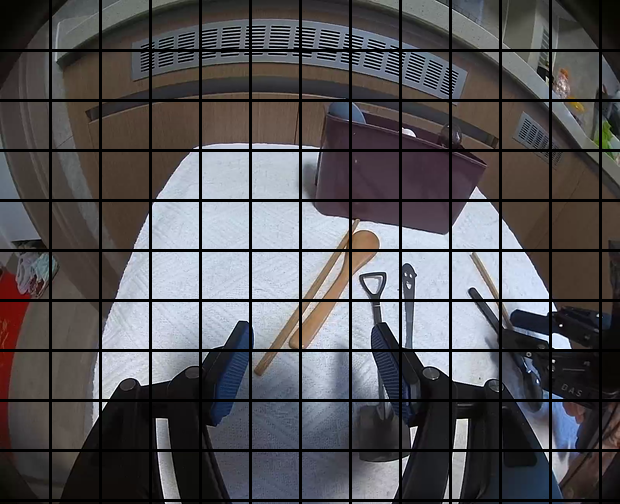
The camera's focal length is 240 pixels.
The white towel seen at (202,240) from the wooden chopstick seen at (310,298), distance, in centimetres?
11.5 centimetres
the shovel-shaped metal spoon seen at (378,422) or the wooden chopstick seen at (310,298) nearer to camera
The shovel-shaped metal spoon
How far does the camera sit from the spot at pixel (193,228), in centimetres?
21.4 centimetres
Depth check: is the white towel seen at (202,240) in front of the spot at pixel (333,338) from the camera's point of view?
No
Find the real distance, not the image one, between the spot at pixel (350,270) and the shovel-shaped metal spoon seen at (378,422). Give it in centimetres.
12.6 centimetres
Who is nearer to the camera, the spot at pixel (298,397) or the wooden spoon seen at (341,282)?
The spot at pixel (298,397)
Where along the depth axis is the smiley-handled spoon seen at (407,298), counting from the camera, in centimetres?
19.8 centimetres
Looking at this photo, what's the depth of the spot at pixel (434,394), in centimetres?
6.2 centimetres
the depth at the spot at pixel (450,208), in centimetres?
23.9 centimetres
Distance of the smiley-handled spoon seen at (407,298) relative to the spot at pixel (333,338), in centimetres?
7.9 centimetres
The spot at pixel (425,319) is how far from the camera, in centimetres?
18.6 centimetres
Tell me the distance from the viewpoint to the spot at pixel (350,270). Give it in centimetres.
20.4 centimetres
